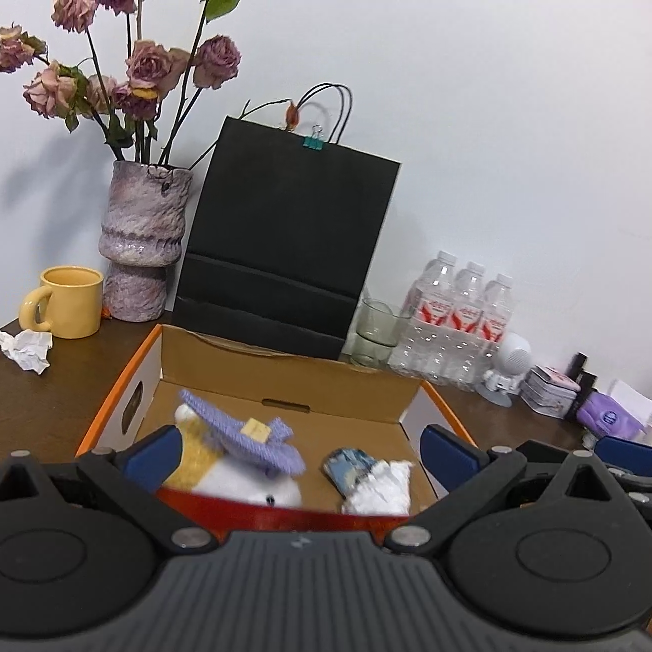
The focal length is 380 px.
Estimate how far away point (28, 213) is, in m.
0.57
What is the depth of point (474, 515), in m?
0.07
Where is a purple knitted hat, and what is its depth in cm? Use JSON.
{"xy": [239, 442], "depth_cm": 22.0}
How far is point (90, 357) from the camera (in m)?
0.42
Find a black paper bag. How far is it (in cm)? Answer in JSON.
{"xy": [284, 241], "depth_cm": 49.8}
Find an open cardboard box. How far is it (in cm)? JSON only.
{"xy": [289, 381], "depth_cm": 43.5}
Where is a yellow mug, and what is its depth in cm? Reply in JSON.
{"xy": [66, 301], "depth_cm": 41.5}
